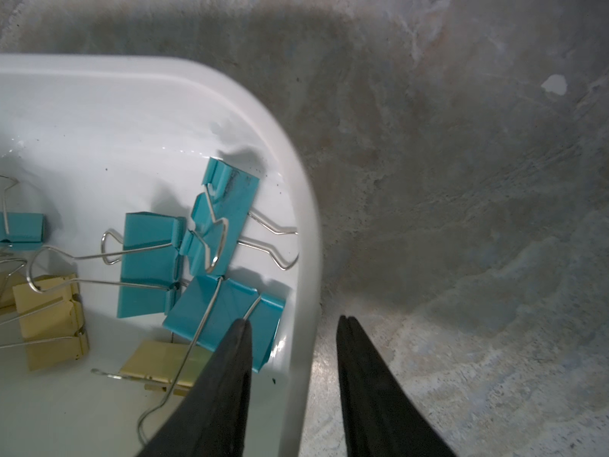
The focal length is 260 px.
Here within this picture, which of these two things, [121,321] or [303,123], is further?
[121,321]

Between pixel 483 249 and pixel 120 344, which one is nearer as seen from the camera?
pixel 483 249

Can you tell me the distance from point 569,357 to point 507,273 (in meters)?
0.041

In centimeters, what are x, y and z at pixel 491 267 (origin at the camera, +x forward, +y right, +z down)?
(12.3, 8.4, 1.7)

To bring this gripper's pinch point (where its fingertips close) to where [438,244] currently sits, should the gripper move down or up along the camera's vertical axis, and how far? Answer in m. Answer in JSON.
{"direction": "up", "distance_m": 0.043}

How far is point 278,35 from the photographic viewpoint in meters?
0.135

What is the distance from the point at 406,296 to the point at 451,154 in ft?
0.215

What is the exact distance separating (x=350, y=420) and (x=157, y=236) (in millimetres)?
124

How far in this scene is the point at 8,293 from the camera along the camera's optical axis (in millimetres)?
152

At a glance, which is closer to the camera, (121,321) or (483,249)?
(483,249)

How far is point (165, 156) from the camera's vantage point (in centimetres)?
14.5

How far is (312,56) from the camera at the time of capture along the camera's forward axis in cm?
13.2

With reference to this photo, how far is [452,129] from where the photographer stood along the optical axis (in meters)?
0.124

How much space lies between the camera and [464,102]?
123 mm

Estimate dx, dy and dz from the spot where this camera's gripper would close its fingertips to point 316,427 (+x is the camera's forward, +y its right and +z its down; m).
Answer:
(0.038, 0.013, 0.046)

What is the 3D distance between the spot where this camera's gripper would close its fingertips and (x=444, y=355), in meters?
0.079

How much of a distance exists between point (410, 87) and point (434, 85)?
1.0cm

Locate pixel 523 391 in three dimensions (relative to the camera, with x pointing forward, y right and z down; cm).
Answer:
(12.3, 9.7, 6.8)

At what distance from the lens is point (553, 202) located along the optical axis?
0.391ft

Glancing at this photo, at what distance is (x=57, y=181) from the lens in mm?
153

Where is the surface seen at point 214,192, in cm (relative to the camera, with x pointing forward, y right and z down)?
(13.1, -4.7, -1.7)

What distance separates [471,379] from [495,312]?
0.103 ft

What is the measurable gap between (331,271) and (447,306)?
5.5 cm

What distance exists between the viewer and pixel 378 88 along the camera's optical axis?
0.421ft

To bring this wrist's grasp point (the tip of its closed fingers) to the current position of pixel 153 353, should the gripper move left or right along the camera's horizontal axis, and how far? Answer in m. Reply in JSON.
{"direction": "left", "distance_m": 0.082}
